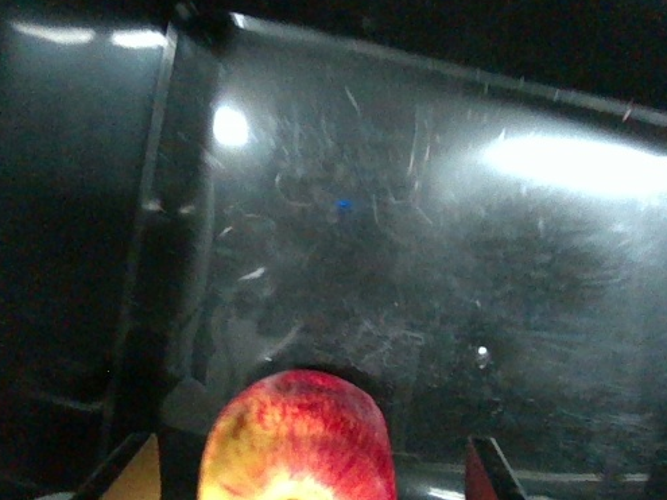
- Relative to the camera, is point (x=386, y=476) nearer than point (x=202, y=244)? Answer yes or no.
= Yes
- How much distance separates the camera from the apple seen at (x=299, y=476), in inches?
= 6
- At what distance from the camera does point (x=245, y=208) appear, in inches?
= 8
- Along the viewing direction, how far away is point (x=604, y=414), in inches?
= 8
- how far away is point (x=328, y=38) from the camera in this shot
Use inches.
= 8
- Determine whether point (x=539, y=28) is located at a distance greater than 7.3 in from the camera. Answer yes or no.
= No
